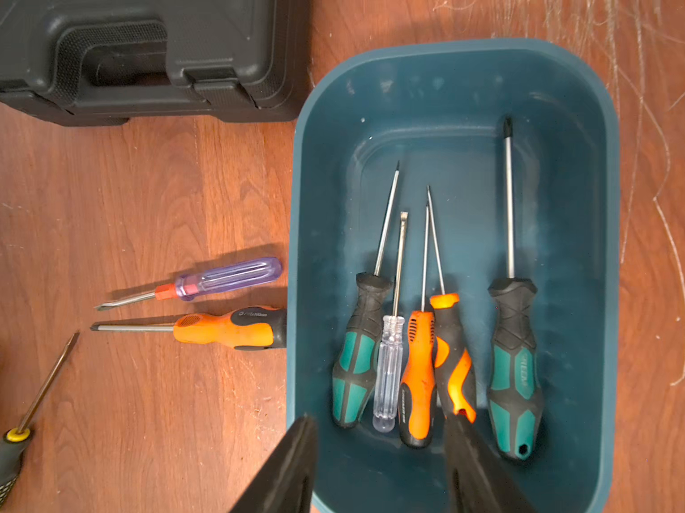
If the picture were rotated 90 degrees to the left, would the orange-handled screwdriver at <252, 328> sit above or below the black-and-orange screwdriver at <452, 362>?
below
If the column index for the orange-handled screwdriver at <252, 328> were accidentally copied from the black-and-orange screwdriver at <452, 362>, would it be too large or too small, with columns numbered left to right?
too large
